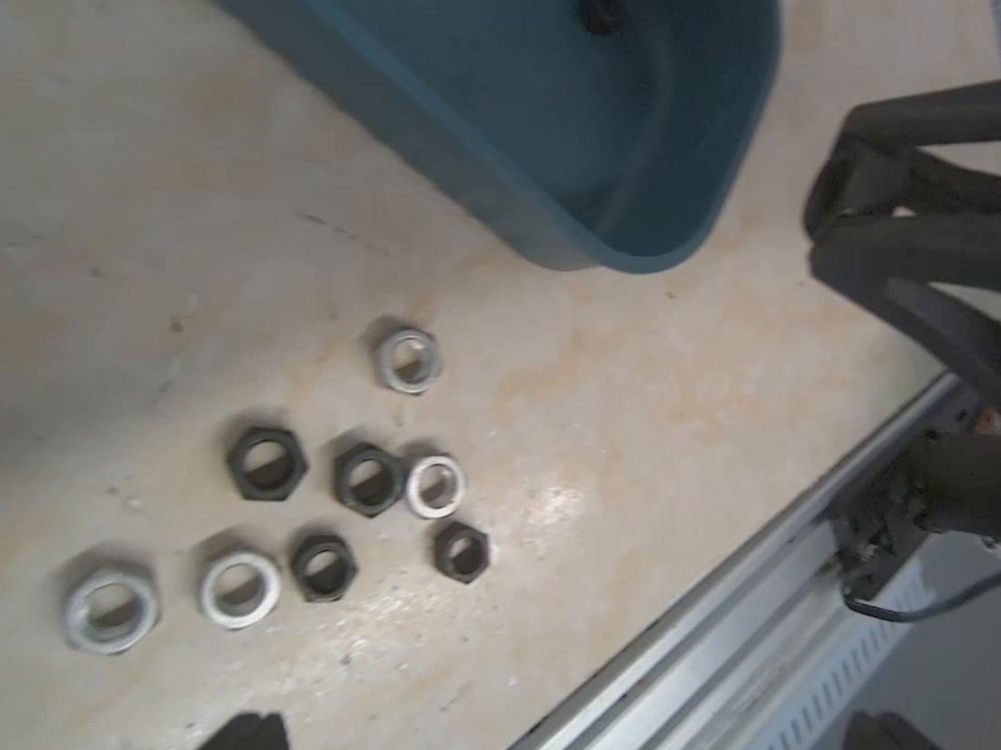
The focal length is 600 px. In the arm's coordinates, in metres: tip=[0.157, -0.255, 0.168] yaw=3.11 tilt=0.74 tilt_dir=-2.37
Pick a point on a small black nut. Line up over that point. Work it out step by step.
Small black nut: at (325, 567)
Where the gripper would land: (331, 550)
Gap right in the picture ≈ 0.000 m
Gap up in the picture ≈ -0.008 m
Picture right, in the arm's axes = (cos(yaw), sin(yaw)) = (cos(3.11), sin(3.11)) = (-1.000, 0.032)
Picture up, in the arm's axes = (-sin(yaw), cos(yaw)) = (-0.032, -1.000)
Move = gap right * picture right + gap up * picture up = 0.000 * (-1.000, 0.032) + (-0.008) * (-0.032, -1.000) = (0.000, 0.008) m
Goal = tip + move = (0.157, -0.255) + (0.000, 0.008) = (0.157, -0.247) m
Distance to move = sqrt(0.000^2 + 0.008^2) = 0.008 m
Lined up before moving (within 0.02 m)? 0.008 < 0.02, so yes
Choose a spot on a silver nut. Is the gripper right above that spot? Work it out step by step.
Silver nut: at (109, 605)
Where the gripper would land: (331, 550)
Gap right in the picture ≈ -0.065 m
Gap up in the picture ≈ -0.011 m
Picture right, in the arm's axes = (cos(yaw), sin(yaw)) = (cos(3.11), sin(3.11)) = (-1.000, 0.032)
Picture up, in the arm's axes = (-sin(yaw), cos(yaw)) = (-0.032, -1.000)
Move = gap right * picture right + gap up * picture up = -0.065 * (-1.000, 0.032) + (-0.011) * (-0.032, -1.000) = (0.065, 0.009) m
Goal = tip + move = (0.157, -0.255) + (0.065, 0.009) = (0.222, -0.246) m
Distance to move = sqrt(0.065^2 + 0.009^2) = 0.066 m
Lined up (within 0.02 m)? 0.066 >= 0.02, so no
